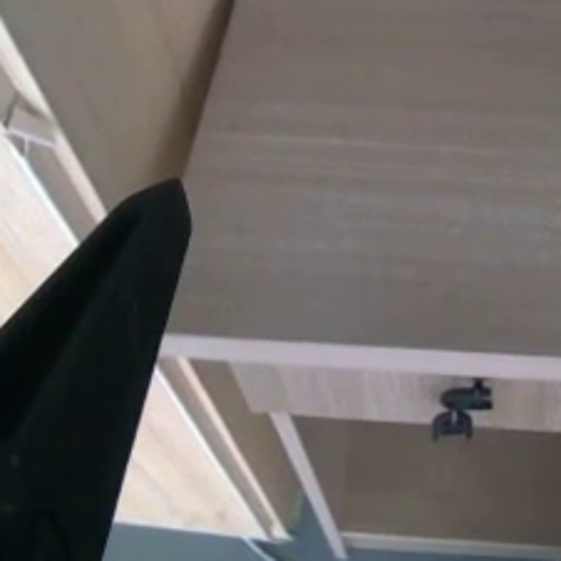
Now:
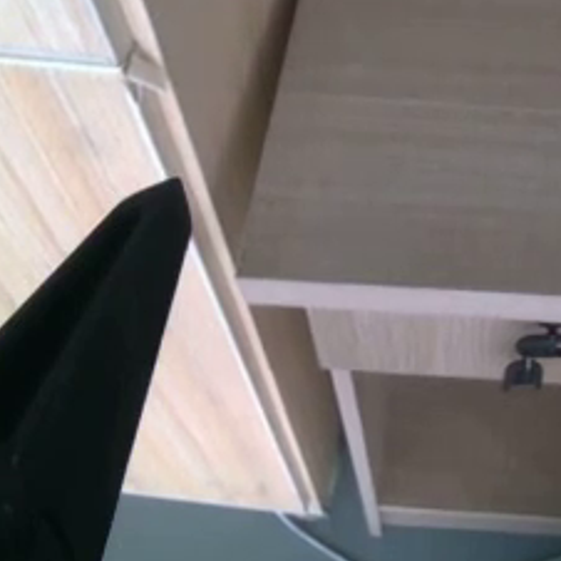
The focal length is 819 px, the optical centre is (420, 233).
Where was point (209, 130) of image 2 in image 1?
[120, 175]
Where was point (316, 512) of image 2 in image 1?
[281, 536]
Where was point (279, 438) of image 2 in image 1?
[230, 469]
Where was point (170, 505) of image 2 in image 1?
[132, 529]
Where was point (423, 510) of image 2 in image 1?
[387, 536]
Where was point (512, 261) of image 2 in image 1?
[431, 317]
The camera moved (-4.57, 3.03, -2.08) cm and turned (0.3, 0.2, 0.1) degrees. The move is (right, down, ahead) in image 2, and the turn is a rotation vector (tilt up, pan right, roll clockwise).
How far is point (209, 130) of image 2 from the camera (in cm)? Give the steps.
Match in image 1: (120, 175)
Lens distortion: small
Corrected for the turn = (120, 175) rotated by (-0.3, -0.2, -0.1) degrees = (117, 180)
Parallax in x = 117 - 209 = -92 px
Pixels from centre = 117 - 420 = -303 px
Depth = (focal length · move right - pixels from centre · move ahead) / parallax = (819 · (-4.57) - (-303) · (-2.08)) / (-92) = (-3742.83 - 630.24) / (-92) = -4373.07 / (-92) = 47.5 cm
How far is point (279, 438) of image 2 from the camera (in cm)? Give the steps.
Match in image 1: (230, 469)
Lens distortion: small
Corrected for the turn = (230, 469) rotated by (-0.3, -0.2, -0.1) degrees = (227, 474)
Parallax in x = 227 - 279 = -52 px
Pixels from centre = 227 - 420 = -193 px
Depth = (focal length · move right - pixels from centre · move ahead) / parallax = (819 · (-4.57) - (-193) · (-2.08)) / (-52) = (-3742.83 - 401.44) / (-52) = -4144.27 / (-52) = 79.7 cm
